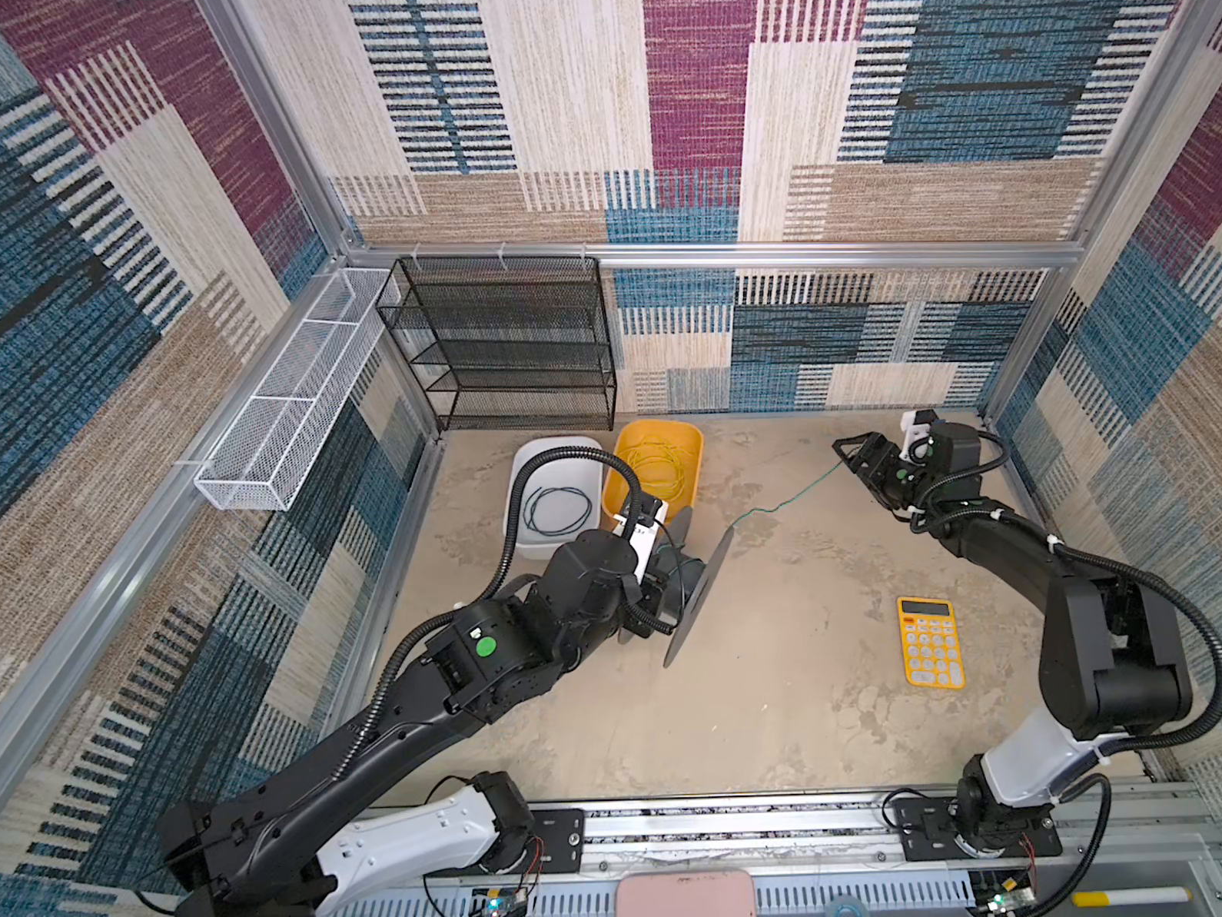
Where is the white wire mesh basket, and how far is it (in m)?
(263, 459), 0.716 m
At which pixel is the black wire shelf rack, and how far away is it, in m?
(500, 343), 1.123 m
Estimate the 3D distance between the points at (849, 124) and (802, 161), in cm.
8.0
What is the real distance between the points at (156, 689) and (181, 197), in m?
0.54
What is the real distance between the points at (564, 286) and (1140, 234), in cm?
91.0
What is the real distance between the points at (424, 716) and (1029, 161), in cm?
107.2
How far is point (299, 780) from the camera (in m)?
0.41
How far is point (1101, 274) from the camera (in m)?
0.94
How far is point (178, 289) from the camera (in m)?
0.66
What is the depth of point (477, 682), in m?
0.43
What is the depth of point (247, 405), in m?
0.71
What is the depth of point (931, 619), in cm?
92.2
